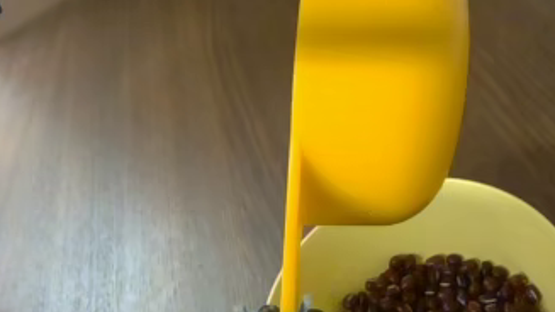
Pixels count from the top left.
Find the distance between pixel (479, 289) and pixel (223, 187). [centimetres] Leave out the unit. 23.0
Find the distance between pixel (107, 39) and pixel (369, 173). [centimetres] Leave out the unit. 66.5
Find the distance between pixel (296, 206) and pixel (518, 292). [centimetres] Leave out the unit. 16.0
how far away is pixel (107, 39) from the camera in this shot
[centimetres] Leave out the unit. 70.2
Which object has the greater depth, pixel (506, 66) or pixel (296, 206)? pixel (506, 66)
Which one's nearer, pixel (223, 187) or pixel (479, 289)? pixel (479, 289)
